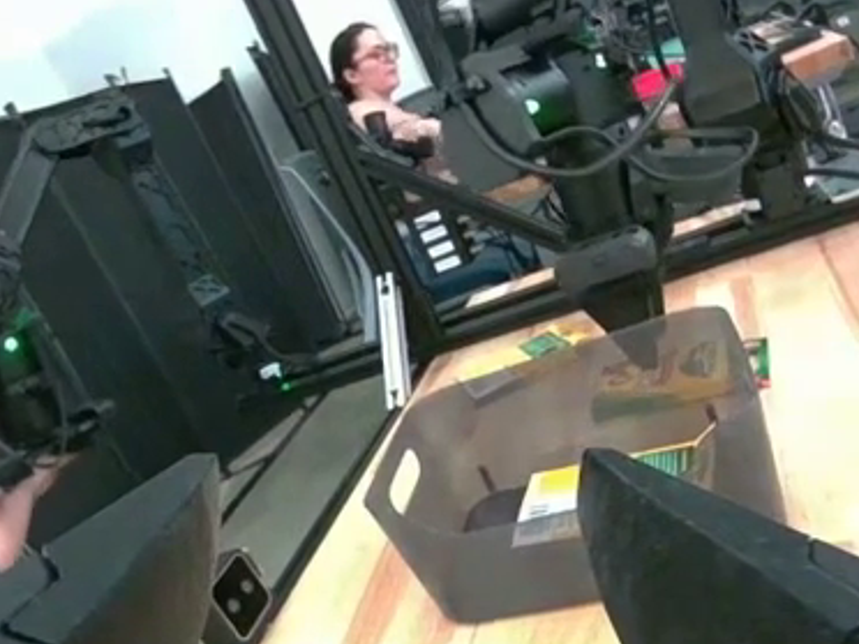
Q1. Is it a move to the right to line the TCP up with the box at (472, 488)?
A1. yes

Q2. In the approach direction, what's the distance between the fingertips and the box? (Unit: metres)
A2. 0.336 metres

